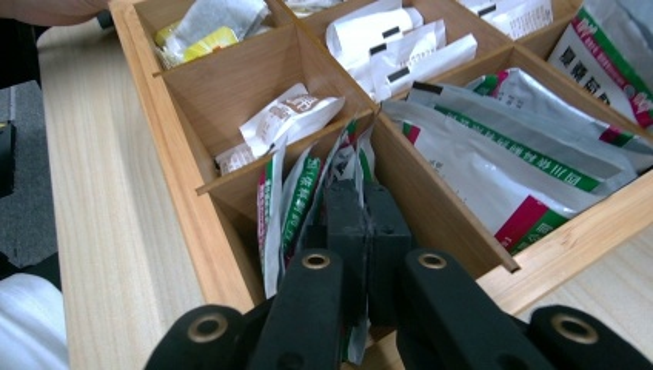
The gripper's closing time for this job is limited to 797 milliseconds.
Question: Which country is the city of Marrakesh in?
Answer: Morocco

Question: which is deeper the green-and-white sachet at (294, 208) or the yellow-tagged bag at (205, 34)
Answer: The yellow-tagged bag

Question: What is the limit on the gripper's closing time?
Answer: The closing time is limited to 797 milliseconds.

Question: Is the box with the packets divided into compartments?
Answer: Yes, the wooden box is split into several compartments.

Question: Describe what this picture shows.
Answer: A black gripper reaches into a divided wooden box holding silver, green and white packets along with other small sachets, on a light wood-grain surface.

